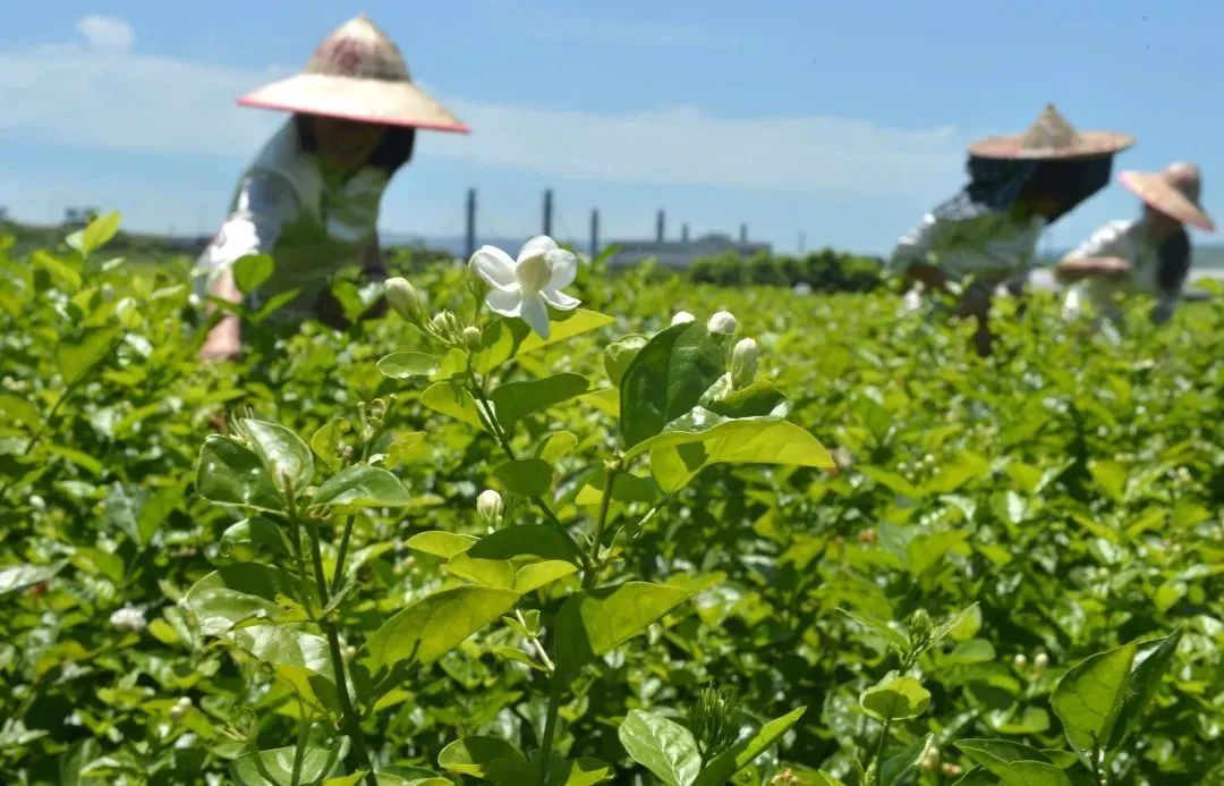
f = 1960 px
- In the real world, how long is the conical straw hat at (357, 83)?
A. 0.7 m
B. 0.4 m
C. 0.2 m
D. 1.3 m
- B
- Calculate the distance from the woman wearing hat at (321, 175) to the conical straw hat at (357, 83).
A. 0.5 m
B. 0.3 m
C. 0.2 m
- C
